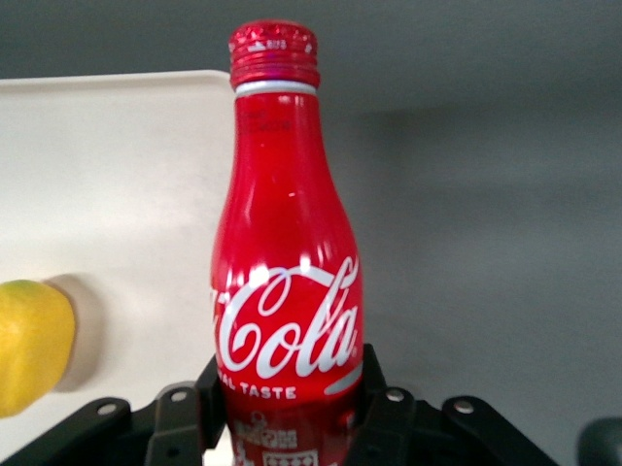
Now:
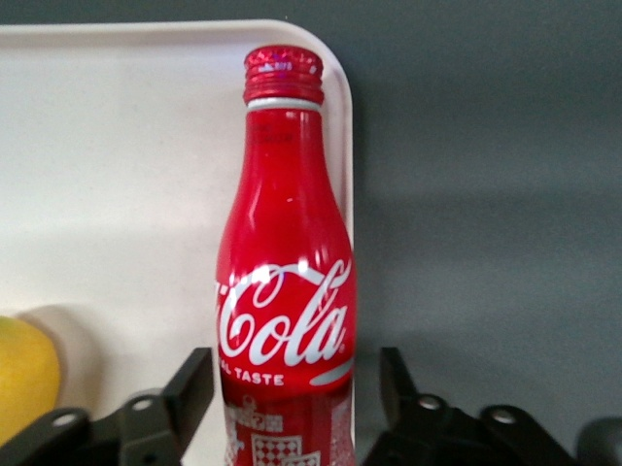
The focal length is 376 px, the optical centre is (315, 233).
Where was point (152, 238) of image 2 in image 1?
[136, 223]
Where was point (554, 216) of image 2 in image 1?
[425, 200]
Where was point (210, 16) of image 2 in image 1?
[171, 62]
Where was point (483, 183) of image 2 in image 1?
[373, 177]
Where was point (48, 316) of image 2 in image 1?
[65, 282]
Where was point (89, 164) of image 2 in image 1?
[88, 171]
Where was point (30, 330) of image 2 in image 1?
[53, 290]
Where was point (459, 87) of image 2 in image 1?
[353, 109]
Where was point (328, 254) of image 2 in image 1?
moved
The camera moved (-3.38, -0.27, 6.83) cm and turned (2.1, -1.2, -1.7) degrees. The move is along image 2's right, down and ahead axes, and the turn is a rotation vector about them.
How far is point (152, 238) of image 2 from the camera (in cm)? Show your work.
Same point in image 1: (136, 223)
Lens distortion: small
Without the rotation = (136, 223) rotated by (-2.1, 1.2, 1.7) degrees = (146, 232)
Disparity in x = 146 - 152 = -6 px, too small to triangulate
Estimated depth ~ 17.1 cm
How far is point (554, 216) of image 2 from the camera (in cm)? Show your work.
Same point in image 1: (425, 200)
Lens distortion: small
Without the rotation = (425, 200) rotated by (-2.1, 1.2, 1.7) degrees = (434, 217)
Disparity in x = 434 - 554 = -120 px
Pixels from centre = 434 - 315 = 119 px
Depth = (focal length * move right - pixels from centre * move ahead) / disparity = (376 * (-3.38) - 119 * 6.83) / (-120) = (-1270.88 - 812.77) / (-120) = -2083.65 / (-120) = 17.4 cm
